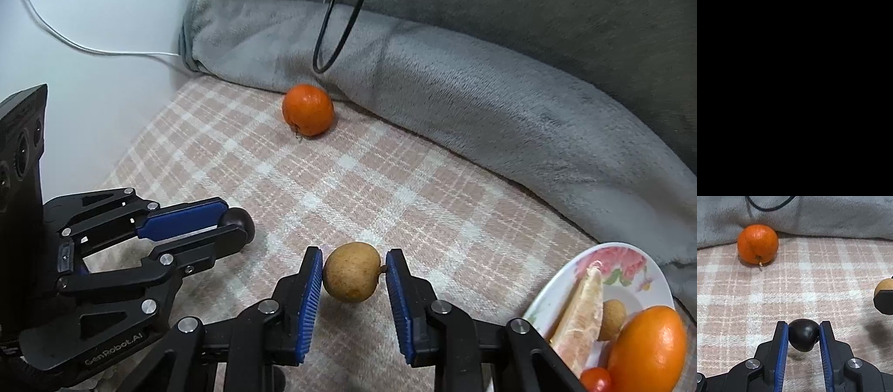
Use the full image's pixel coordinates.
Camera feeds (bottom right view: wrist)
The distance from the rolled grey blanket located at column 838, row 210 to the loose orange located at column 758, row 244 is 0.103 metres.
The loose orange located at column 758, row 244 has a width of 0.041 metres.
